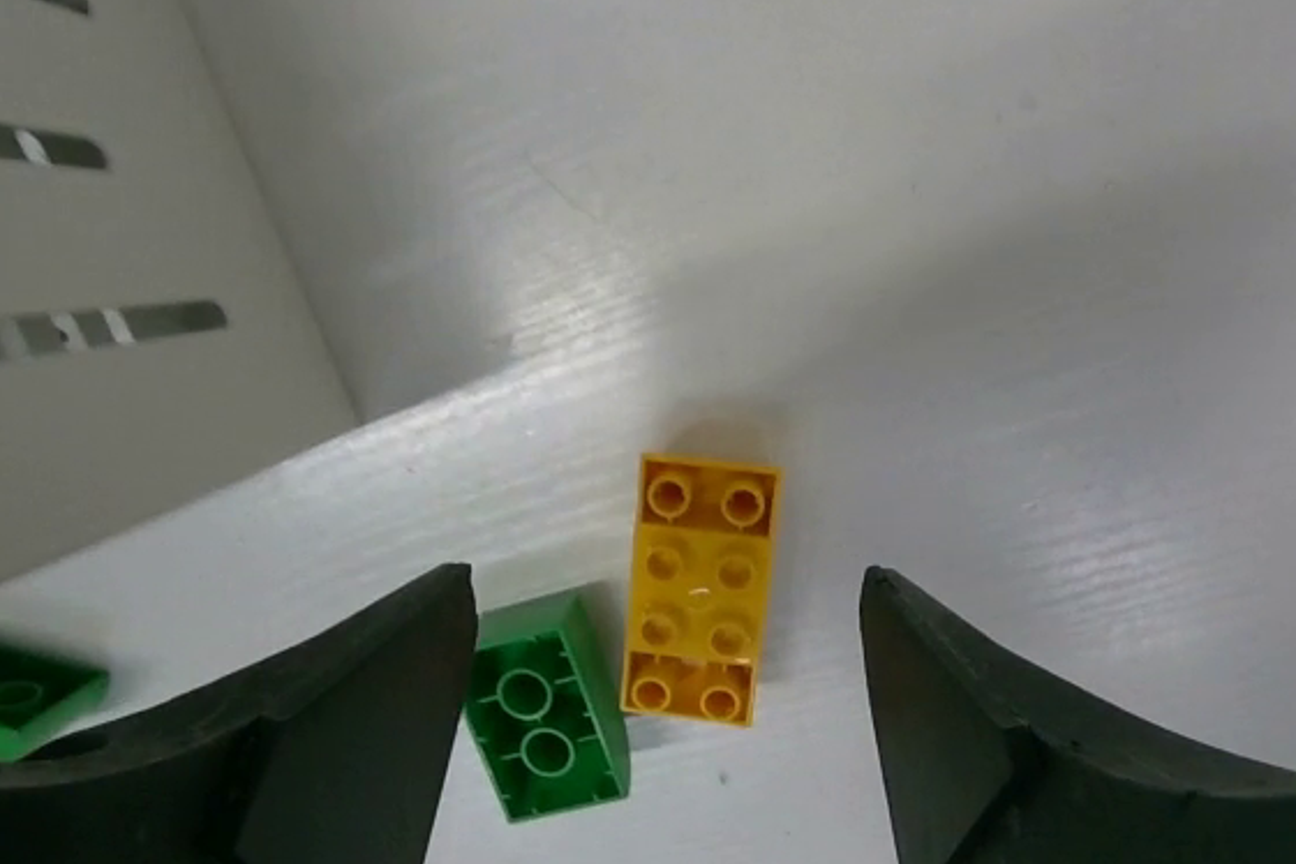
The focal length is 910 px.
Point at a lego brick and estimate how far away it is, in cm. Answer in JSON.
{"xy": [544, 712], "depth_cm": 21.8}
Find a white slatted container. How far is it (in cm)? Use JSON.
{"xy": [86, 416], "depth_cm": 14.2}
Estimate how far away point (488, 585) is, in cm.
23.2
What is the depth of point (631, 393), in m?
0.216
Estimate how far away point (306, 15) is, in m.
0.203
